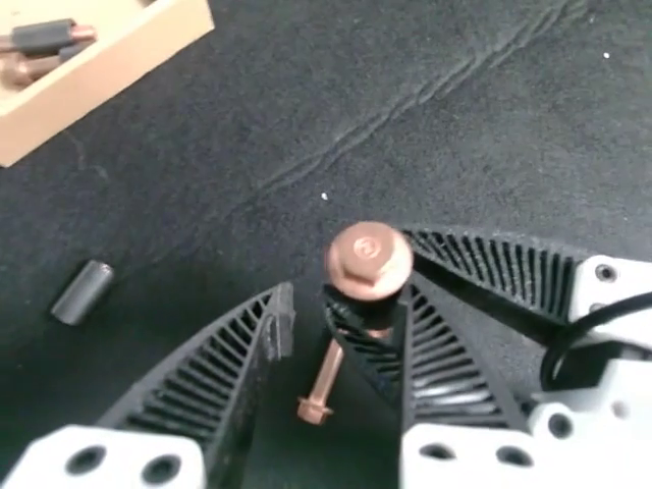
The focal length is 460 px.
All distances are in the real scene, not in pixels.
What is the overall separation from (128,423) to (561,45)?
33.2 centimetres

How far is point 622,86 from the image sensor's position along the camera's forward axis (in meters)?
0.297

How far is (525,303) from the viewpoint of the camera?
0.128 m

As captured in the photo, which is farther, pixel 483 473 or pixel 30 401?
pixel 30 401

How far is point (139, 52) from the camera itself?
0.274 meters

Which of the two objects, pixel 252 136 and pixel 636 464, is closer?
pixel 636 464

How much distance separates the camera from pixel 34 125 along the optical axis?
0.264 metres

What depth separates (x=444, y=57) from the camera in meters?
0.297

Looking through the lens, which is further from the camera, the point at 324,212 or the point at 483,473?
the point at 324,212

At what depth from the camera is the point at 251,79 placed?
0.292 meters

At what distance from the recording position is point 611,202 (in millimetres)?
283

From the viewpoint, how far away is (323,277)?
0.271m

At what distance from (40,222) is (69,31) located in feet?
0.380

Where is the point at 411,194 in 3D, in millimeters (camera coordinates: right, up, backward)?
(51, 31, -281)

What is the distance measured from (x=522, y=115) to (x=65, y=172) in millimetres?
284

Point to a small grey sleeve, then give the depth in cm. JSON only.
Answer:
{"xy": [83, 291], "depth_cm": 25.3}

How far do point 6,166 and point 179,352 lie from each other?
25.1cm

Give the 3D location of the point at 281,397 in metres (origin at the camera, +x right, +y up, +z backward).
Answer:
(-0.025, -0.086, -0.258)
